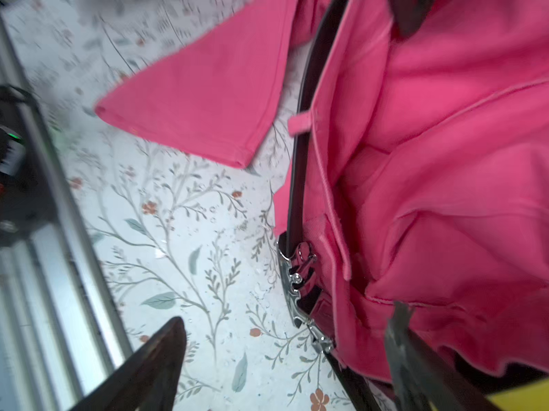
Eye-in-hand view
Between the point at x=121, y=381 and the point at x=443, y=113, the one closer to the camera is the point at x=121, y=381.
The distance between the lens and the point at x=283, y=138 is 280 millimetres.
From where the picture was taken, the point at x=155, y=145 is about 284 millimetres away.
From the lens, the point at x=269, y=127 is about 284 millimetres away.
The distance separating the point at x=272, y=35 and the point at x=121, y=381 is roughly 328 millimetres.
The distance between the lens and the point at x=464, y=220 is 139 millimetres.
